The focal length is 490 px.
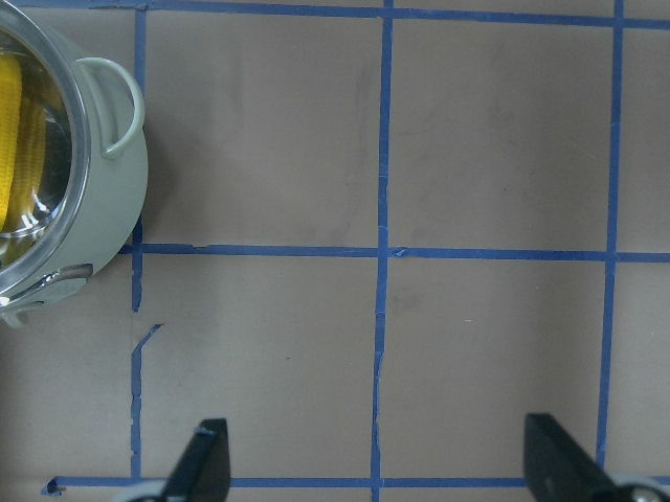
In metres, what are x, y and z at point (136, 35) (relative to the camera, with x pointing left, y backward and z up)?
(0.193, -0.469, 0.211)

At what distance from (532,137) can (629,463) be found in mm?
358

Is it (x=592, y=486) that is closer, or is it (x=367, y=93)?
(x=592, y=486)

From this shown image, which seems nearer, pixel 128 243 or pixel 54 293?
pixel 54 293

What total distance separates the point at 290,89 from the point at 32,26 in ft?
0.72

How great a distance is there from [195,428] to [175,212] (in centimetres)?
21.8

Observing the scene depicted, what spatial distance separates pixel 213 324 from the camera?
0.49 metres

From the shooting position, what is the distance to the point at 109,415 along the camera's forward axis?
0.49m

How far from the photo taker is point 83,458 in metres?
0.49

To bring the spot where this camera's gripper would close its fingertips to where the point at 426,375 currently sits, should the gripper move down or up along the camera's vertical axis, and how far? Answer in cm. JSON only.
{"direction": "down", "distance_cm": 6.8}

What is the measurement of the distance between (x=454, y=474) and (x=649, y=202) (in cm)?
34.4

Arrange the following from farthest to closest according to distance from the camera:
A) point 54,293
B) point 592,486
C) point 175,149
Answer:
point 175,149, point 54,293, point 592,486

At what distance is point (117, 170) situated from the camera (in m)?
0.38

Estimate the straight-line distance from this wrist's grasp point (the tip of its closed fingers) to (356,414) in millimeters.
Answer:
352

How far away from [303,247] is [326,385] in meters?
0.14

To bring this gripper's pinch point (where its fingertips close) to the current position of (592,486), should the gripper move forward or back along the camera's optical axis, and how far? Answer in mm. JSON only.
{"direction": "back", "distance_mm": 51}

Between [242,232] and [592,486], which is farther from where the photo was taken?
[242,232]

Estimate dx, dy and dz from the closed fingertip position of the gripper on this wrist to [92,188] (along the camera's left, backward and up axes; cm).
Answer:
(18.8, -19.1, 10.4)

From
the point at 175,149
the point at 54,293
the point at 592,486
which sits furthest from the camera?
the point at 175,149

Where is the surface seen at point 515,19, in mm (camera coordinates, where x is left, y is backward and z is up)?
(-178, -482, 233)

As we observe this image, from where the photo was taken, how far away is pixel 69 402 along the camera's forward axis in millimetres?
484

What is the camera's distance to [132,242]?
478mm

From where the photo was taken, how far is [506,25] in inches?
19.00

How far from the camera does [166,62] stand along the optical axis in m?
0.47

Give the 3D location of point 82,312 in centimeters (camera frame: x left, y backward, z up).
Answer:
(25.2, -48.1, -5.9)

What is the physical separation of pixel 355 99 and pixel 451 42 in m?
0.11

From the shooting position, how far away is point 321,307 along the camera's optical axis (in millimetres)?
489
